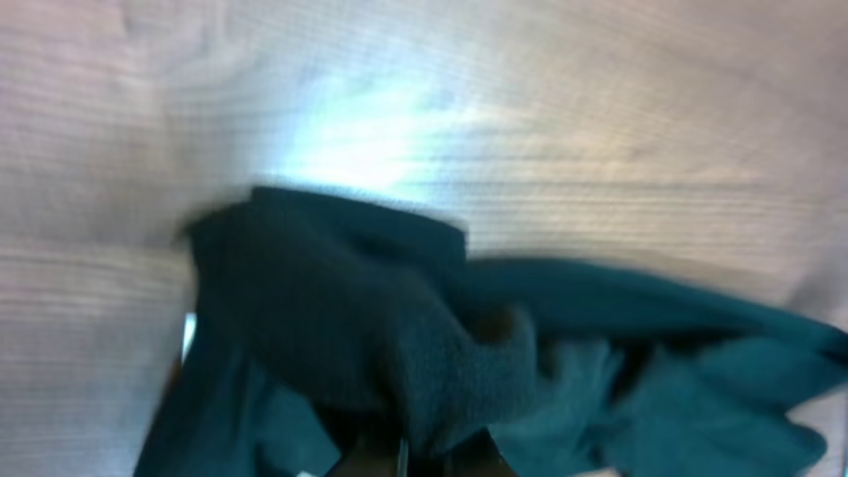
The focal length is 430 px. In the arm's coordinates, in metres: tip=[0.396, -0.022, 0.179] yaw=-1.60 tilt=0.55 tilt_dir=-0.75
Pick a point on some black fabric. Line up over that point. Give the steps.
Black fabric: at (619, 370)
Spot straight below the gripper: (312, 278)
Gap right in the picture ≈ 0.262 m
Gap up in the picture ≈ -0.095 m
Picture right, in the arm's axes = (cos(yaw), sin(yaw)) = (cos(-1.60), sin(-1.60)) = (-0.029, -1.000)
Picture up, in the arm's axes = (-sin(yaw), cos(yaw)) = (1.000, -0.029)
Move = gap right × picture right + gap up × picture up = 0.262 × (-0.029, -1.000) + (-0.095) × (1.000, -0.029) = (-0.103, -0.259) m
New position = tip + move = (0.396, -0.022) + (-0.103, -0.259) = (0.293, -0.281) m
Distance to move = √((-0.103)² + (-0.259)²) = 0.279 m
Lined up to begin with (within 0.02 m)? 0.279 ≥ 0.02, so no
